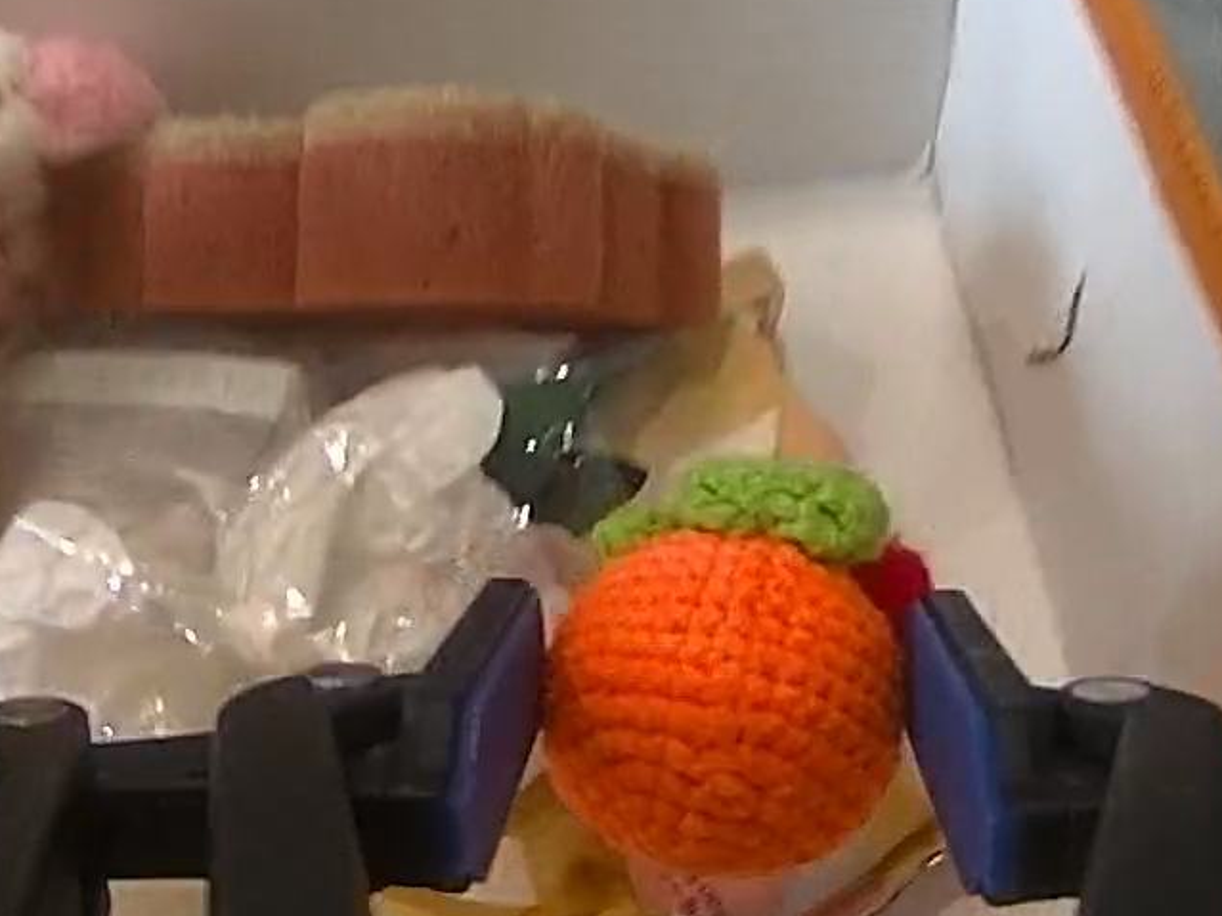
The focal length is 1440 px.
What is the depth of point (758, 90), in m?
0.296
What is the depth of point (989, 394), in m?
0.298
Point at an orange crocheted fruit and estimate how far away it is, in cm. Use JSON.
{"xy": [725, 679], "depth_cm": 11.8}
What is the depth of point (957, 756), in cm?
10.5
